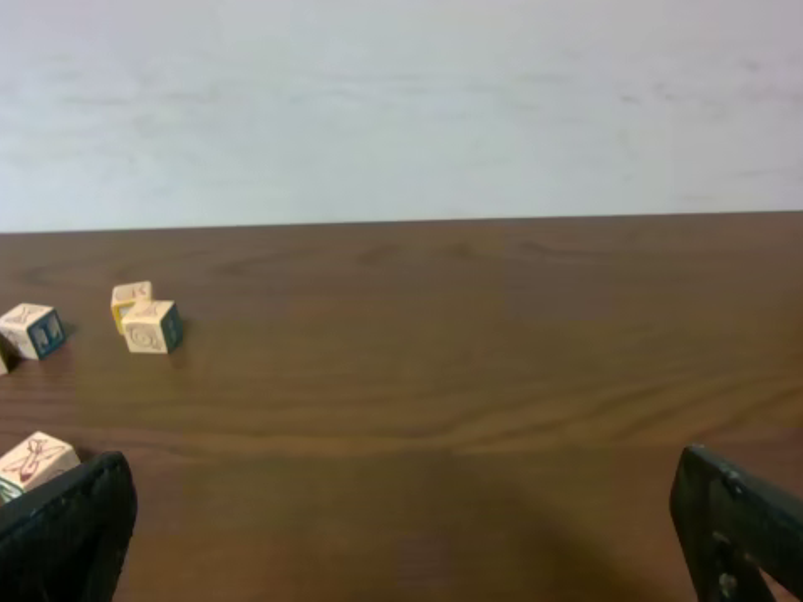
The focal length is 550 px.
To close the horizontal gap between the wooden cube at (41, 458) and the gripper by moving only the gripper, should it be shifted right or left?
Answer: left
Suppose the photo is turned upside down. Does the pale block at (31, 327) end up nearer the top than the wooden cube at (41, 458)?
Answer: no
